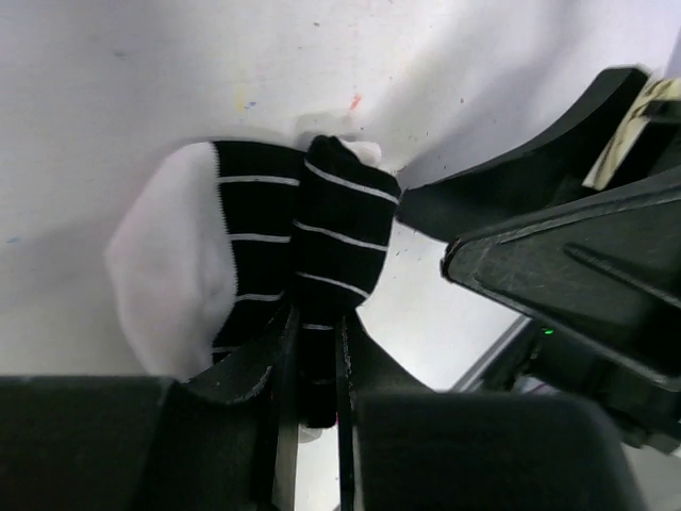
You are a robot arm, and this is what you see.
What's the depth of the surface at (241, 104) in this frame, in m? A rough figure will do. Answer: ~0.12 meters
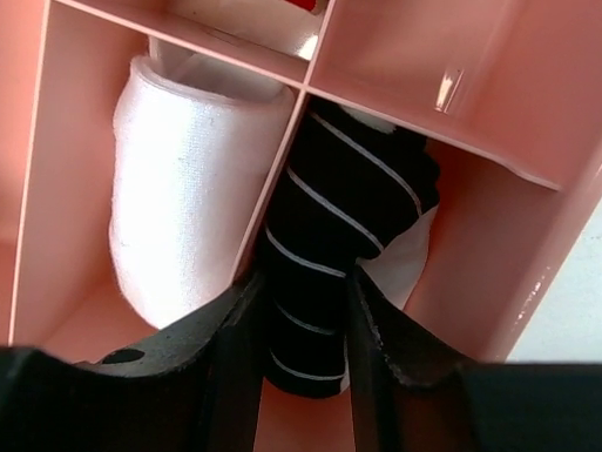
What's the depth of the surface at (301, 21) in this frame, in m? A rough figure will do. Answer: ~0.16 meters
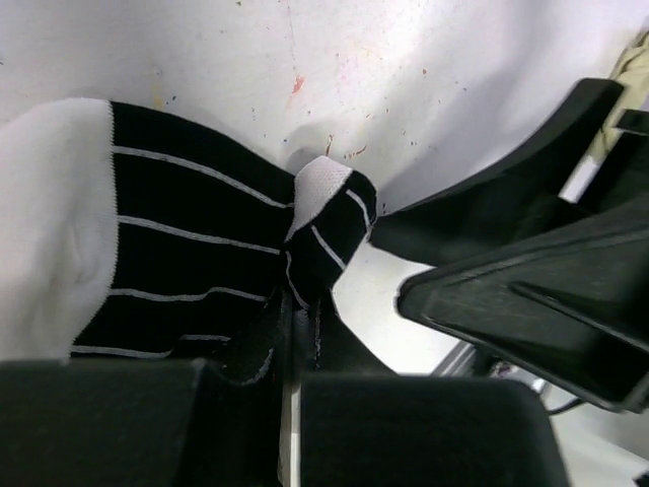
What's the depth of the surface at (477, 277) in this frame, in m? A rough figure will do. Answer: ~0.12 meters
